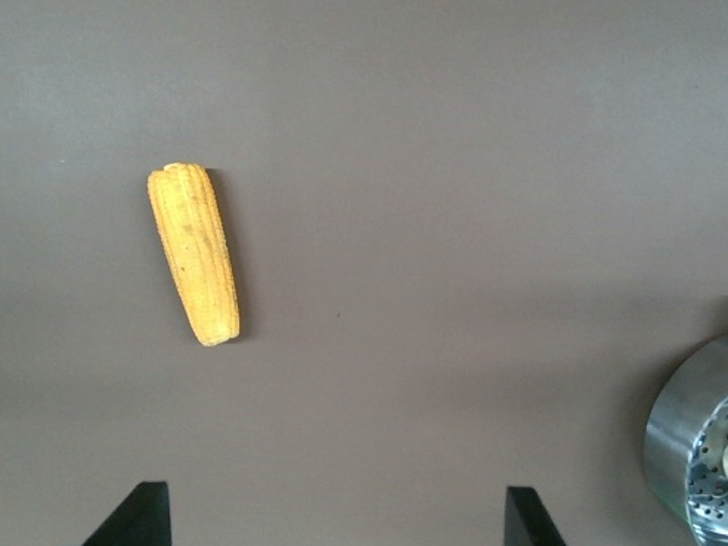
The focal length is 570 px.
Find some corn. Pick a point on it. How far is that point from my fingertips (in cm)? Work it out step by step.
Where the fingertips would meet: at (342, 499), depth ~ 16.4 cm
Corn: at (180, 192), depth ~ 45.9 cm
Forward = object depth - fingertip depth = 45.9 - 16.4 = 29.5 cm
Right of the fingertips ~ -15.0 cm
Down from the fingertips ~ -14.0 cm
Total distance = sqrt(forward**2 + right**2 + down**2) = sqrt(29.5**2 + (-15.0)**2 + (-14.0)**2) = 35.9 cm
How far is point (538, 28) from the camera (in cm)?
48.7
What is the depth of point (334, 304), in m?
0.528
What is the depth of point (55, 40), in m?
0.475
